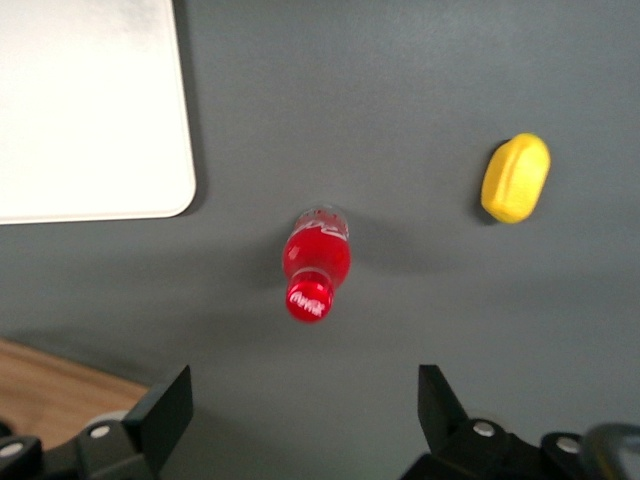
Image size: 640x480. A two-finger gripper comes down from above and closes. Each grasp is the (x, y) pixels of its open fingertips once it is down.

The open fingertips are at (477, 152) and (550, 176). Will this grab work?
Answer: Yes

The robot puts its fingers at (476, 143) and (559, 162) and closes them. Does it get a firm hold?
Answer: Yes

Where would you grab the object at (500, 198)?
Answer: [[467, 170], [550, 185]]

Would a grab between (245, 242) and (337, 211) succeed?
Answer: No

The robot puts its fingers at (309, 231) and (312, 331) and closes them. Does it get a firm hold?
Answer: Yes

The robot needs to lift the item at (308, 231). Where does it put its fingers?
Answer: [[271, 306], [359, 278]]

